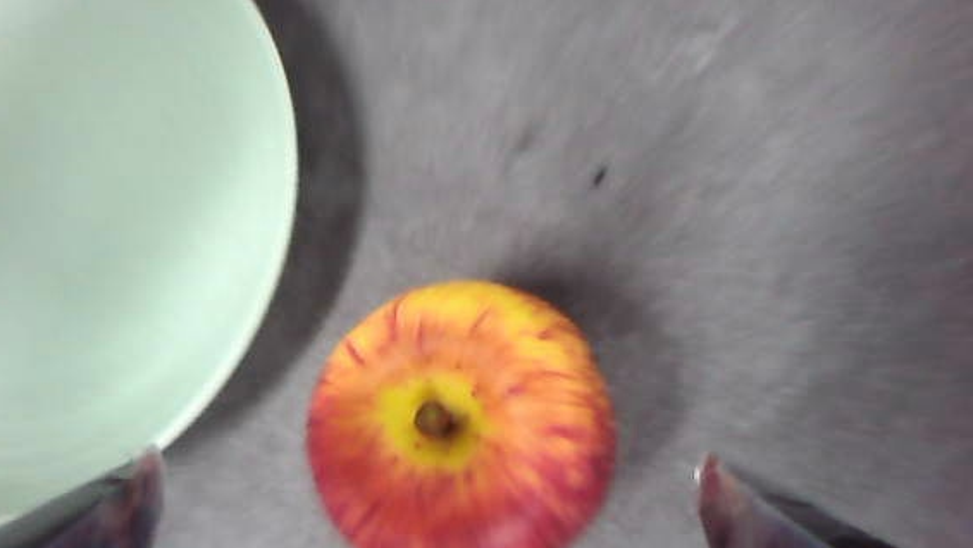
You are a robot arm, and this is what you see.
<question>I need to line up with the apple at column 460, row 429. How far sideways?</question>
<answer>0.5 cm to the right.</answer>
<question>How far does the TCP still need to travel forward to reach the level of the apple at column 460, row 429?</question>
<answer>2.9 cm.</answer>
